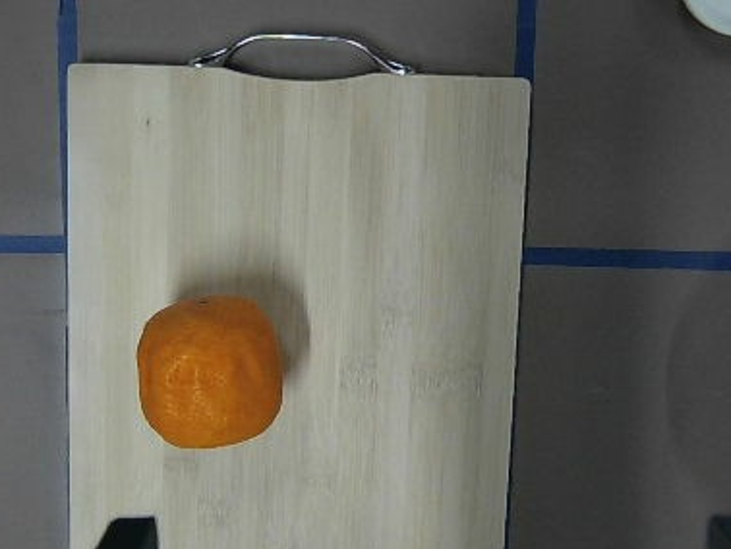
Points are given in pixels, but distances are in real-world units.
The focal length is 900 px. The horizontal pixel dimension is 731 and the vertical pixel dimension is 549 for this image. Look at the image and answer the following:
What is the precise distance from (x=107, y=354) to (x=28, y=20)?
0.19 meters

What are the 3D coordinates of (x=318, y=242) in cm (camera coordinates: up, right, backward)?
(1.7, -2.5, -47.7)

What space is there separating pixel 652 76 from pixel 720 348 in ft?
0.50

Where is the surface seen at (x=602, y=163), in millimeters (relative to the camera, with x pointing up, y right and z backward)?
(59, 125, -474)

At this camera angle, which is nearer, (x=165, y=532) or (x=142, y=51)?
(x=142, y=51)

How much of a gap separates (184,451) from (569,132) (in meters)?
0.27

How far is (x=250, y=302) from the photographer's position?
46.5 cm

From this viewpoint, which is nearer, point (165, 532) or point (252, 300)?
point (252, 300)

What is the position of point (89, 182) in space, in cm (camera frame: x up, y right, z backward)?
(4.9, -14.7, -47.5)

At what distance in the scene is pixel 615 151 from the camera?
47.3 cm

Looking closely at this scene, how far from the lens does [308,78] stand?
0.47m

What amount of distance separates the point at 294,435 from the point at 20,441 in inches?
6.32

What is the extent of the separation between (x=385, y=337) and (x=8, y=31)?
0.26m

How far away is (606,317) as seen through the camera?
0.49 meters

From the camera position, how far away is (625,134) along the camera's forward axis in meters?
0.47

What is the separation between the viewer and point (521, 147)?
464 millimetres

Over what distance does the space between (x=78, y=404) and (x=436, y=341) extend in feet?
0.66

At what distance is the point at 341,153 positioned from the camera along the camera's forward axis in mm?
468

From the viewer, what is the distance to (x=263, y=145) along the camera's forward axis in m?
0.47

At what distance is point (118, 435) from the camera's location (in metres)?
0.50
